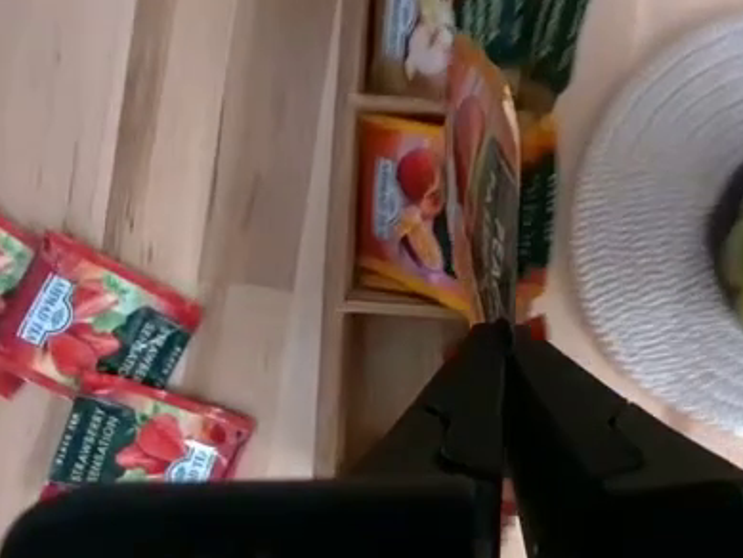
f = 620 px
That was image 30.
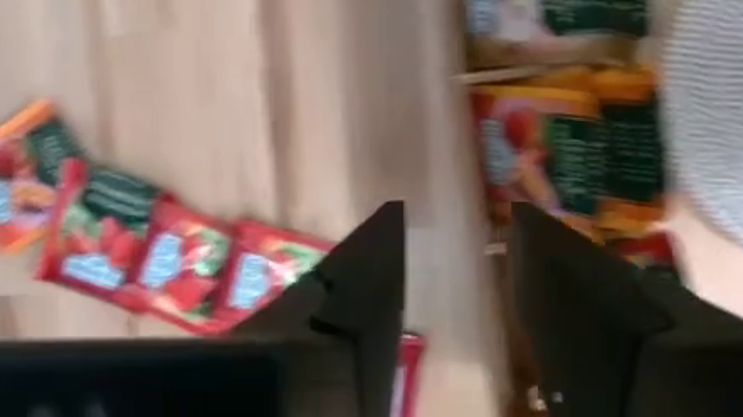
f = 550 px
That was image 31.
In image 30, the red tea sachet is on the left.
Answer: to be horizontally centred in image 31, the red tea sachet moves right.
